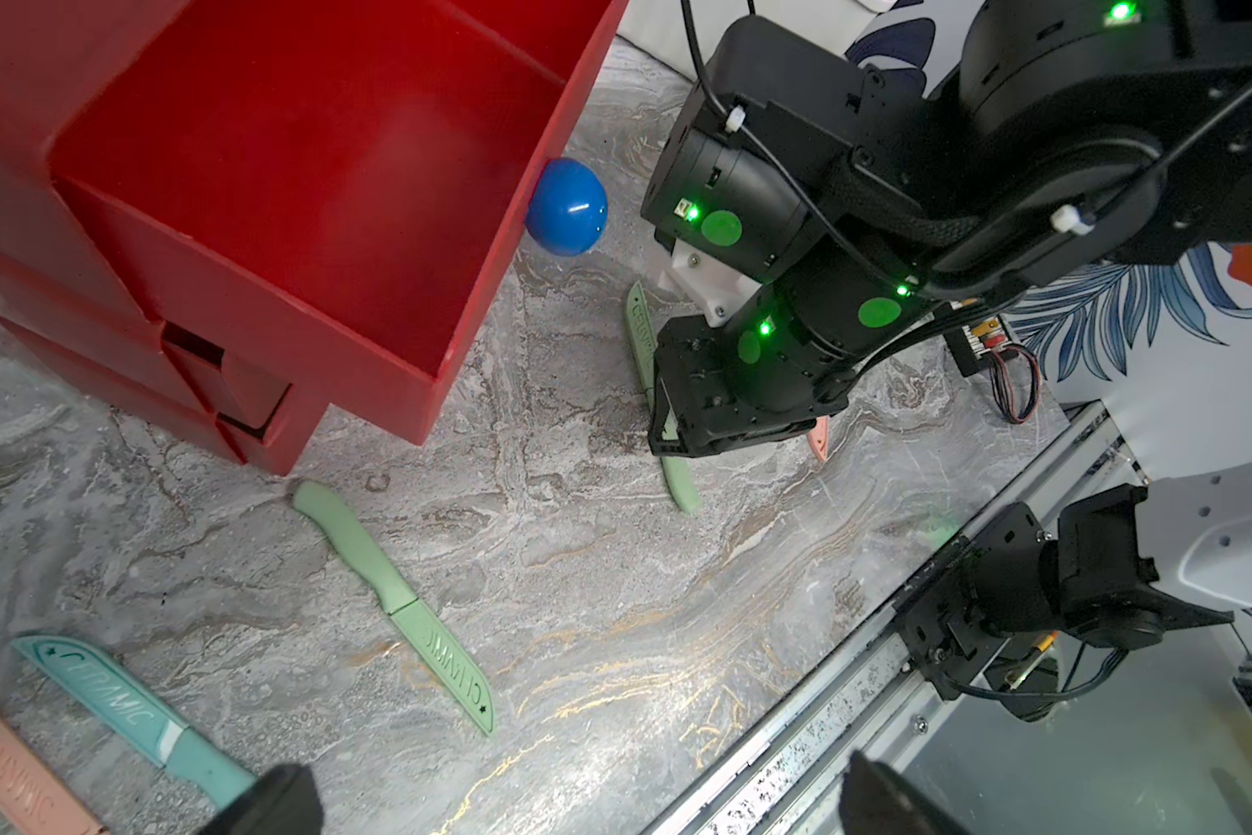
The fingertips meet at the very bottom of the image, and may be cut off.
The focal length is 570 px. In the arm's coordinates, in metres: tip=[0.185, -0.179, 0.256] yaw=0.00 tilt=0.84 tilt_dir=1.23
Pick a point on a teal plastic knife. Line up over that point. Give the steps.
Teal plastic knife: pixel (76, 664)
Where the gripper would land: (430, 712)
Error right in the image ≈ -0.165 m
Error up in the image ≈ 0.023 m
Image right, in the arm's axes = (cos(yaw), sin(yaw)) = (cos(0.00), sin(0.00)) = (1.000, 0.000)
Image up, in the arm's axes = (-sin(yaw), cos(yaw)) = (0.000, 1.000)
Move = error right · image right + error up · image up = -0.165 · (1.000, 0.000) + 0.023 · (0.000, 1.000) = (-0.165, 0.023) m
Target = tip + move = (0.185, -0.179) + (-0.165, 0.023) = (0.020, -0.156) m
Distance to move = √((-0.165)² + 0.023²) = 0.167 m
Lined up before the move (within 0.02 m)? 0.167 ≥ 0.02, so no
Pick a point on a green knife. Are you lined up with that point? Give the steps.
Green knife: pixel (318, 502)
Where the gripper would land: (430, 712)
Error right in the image ≈ -0.070 m
Error up in the image ≈ 0.105 m
Image right, in the arm's axes = (cos(yaw), sin(yaw)) = (cos(0.00), sin(0.00)) = (1.000, 0.000)
Image up, in the arm's axes = (-sin(yaw), cos(yaw)) = (0.000, 1.000)
Move = error right · image right + error up · image up = -0.070 · (1.000, 0.000) + 0.105 · (0.000, 1.000) = (-0.070, 0.105) m
Target = tip + move = (0.185, -0.179) + (-0.070, 0.105) = (0.115, -0.074) m
Distance to move = √((-0.070)² + 0.105²) = 0.126 m
Lined up (within 0.02 m)? 0.126 ≥ 0.02, so no
